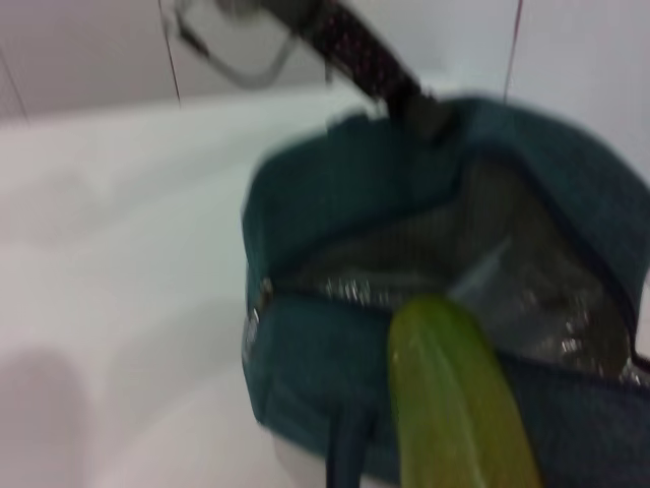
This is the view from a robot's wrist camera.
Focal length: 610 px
### Find the depth of pixel (155,202). (in centimeters) Roughly is fine.
The depth is 59 cm.

### Distance of pixel (208,259) from the lens? (in centimeters) Roughly is fine.
Somewhere near 54 cm.

### Give the depth of pixel (223,460) relative to the camera. (in centimeters) Roughly is fine.
Depth: 40 cm.

### What distance separates pixel (74,197) from the camera? (in centimeters) Roughly is fine.
It's about 59 cm away.

### If you stretched a string from pixel (134,353) straight to pixel (74,197), how long would it be? (in centimeters) Roughly is fine.
My estimate is 21 cm.

### Distance of pixel (430,49) from camera < 100 cm? Write 1 for yes and 0 for no.
1

### what depth is pixel (134,353) at
(in centimeters) Roughly is fine.
It's 46 cm away.

